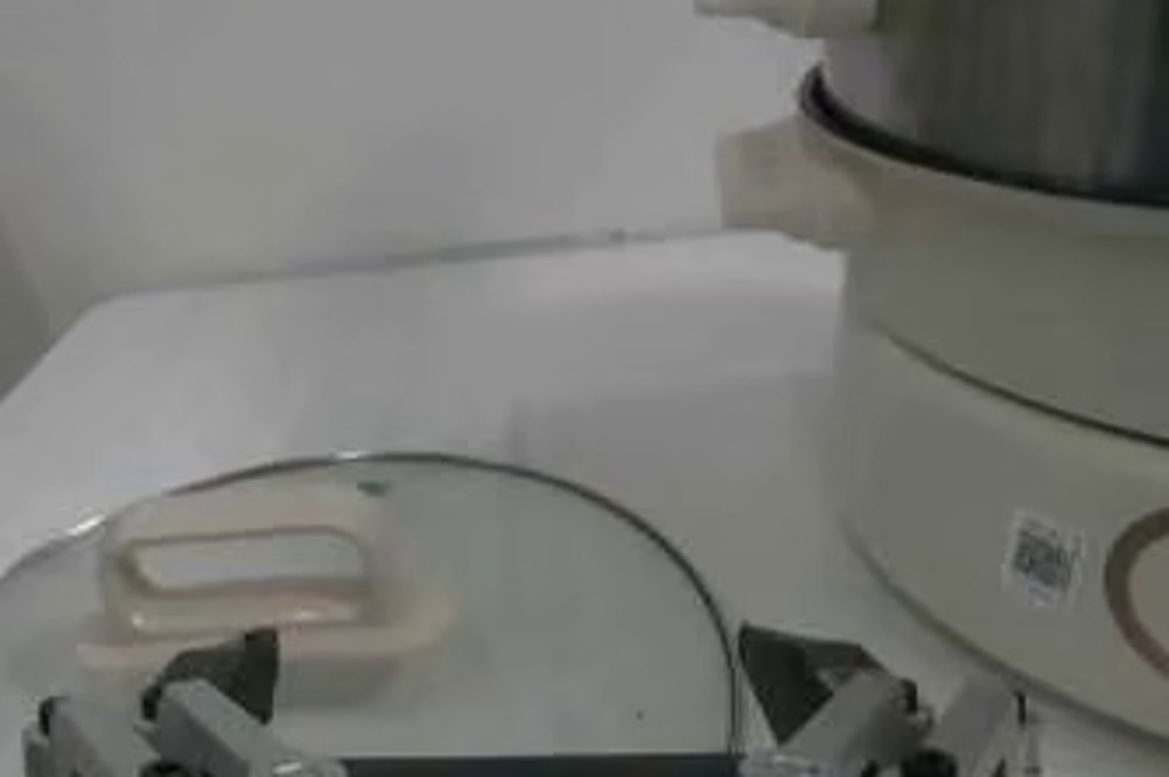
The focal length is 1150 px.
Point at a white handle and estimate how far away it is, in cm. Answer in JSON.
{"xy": [257, 516], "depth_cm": 32.7}
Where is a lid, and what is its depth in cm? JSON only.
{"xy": [575, 659], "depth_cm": 35.4}
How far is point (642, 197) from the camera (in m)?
0.688
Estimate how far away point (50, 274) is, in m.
0.733
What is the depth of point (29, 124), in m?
0.694
